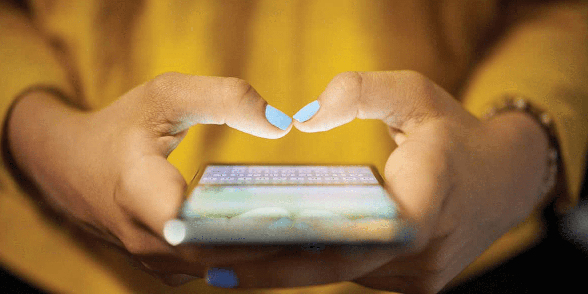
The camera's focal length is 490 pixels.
If you stretched a string from the smartphone @ (289, 206) straight to the beaded bracelet @ (544, 124), how long would it be? Answer in centimeters. No need to be exact. 15
which one is more distant the beaded bracelet or the smartphone beaded bracelet
